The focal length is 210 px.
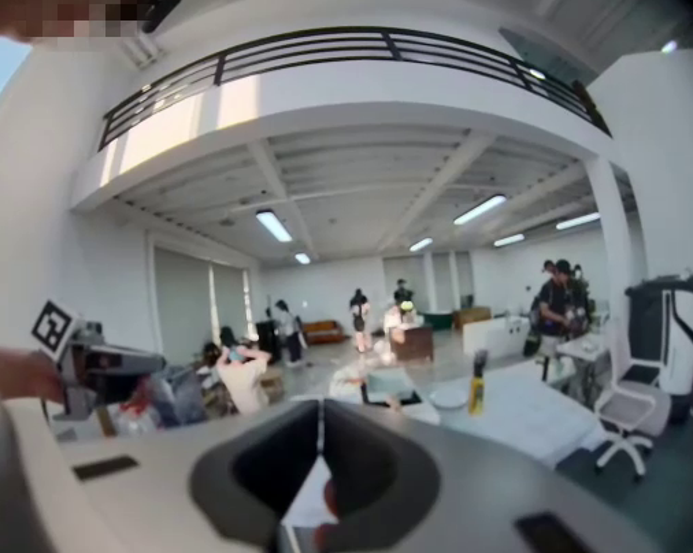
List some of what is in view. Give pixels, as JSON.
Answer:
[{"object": "stove", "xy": [392, 390]}]

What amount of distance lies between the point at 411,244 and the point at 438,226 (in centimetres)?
81.9

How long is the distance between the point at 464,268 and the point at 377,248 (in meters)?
2.538

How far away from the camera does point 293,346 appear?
397.4 cm

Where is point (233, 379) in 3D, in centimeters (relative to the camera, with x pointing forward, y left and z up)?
(196.0, 128.2, -117.6)

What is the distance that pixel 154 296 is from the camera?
2.110m

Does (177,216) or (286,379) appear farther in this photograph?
(286,379)

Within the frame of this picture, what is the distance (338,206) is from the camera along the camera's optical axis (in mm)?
3249

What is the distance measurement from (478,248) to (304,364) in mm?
5453

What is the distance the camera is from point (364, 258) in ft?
17.838

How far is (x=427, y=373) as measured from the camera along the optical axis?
326.4cm

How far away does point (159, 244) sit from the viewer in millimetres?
2356

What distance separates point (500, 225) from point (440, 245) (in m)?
1.702

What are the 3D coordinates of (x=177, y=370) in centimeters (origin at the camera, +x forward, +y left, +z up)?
(189.2, 208.6, -113.5)

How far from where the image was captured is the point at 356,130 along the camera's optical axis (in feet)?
5.458

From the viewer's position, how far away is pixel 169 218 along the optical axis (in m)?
2.383

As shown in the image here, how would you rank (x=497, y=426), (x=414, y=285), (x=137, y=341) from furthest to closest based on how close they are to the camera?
(x=414, y=285) → (x=137, y=341) → (x=497, y=426)

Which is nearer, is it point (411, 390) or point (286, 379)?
point (411, 390)
